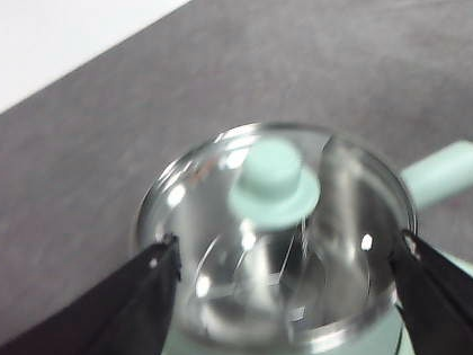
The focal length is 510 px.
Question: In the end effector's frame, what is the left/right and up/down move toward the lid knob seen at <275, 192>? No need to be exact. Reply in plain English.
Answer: The alignment correction needed for the lid knob seen at <275, 192> in the gripper frame is 1cm left and 5cm down.

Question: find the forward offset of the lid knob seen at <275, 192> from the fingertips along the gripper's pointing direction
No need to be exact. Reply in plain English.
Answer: The forward distance from the fingertips along the gripper's axis to the lid knob seen at <275, 192> is 13cm.

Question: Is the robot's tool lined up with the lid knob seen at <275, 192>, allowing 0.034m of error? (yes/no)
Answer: No.

